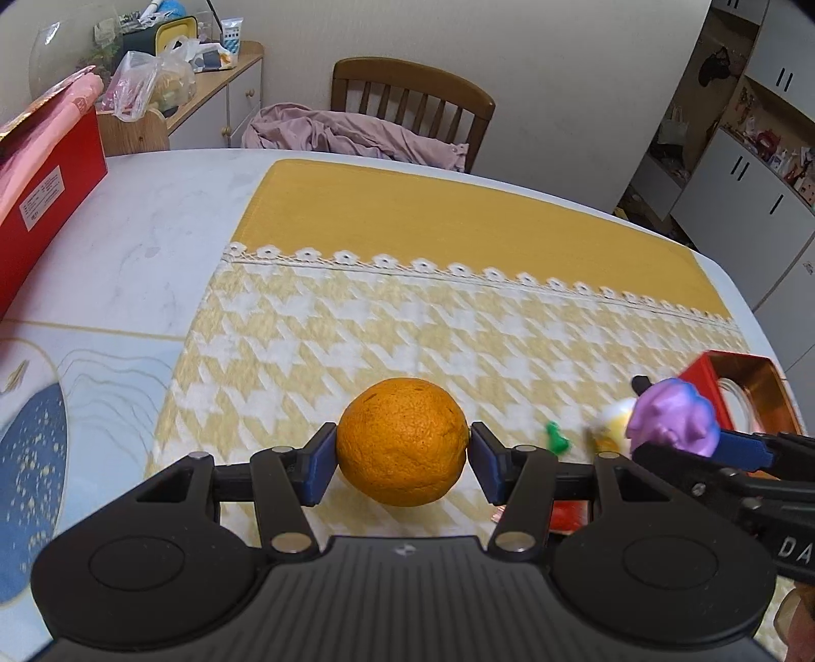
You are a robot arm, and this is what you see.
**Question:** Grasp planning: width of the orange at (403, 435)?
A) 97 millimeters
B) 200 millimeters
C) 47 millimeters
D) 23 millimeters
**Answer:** C)

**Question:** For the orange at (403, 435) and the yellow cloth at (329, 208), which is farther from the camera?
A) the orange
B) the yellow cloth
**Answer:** B)

